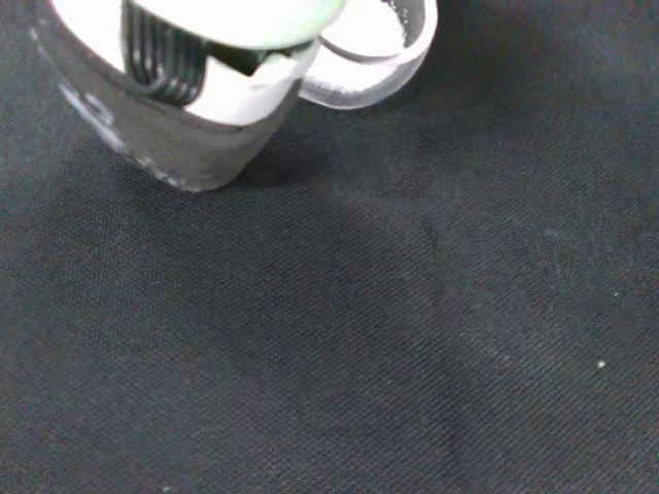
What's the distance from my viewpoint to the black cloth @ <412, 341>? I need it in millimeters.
About 108 mm.
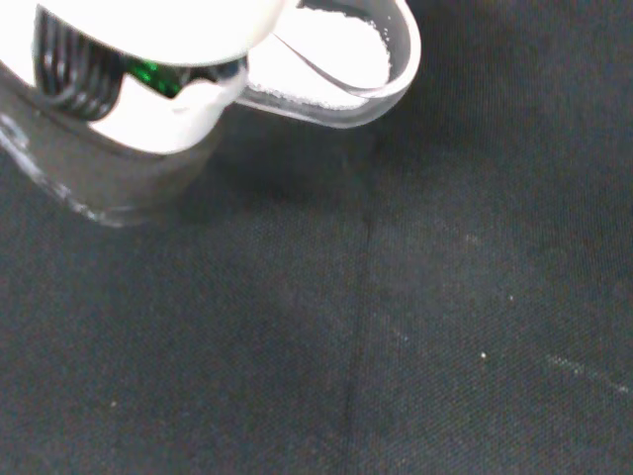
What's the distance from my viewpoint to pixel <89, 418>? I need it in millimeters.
About 113 mm.
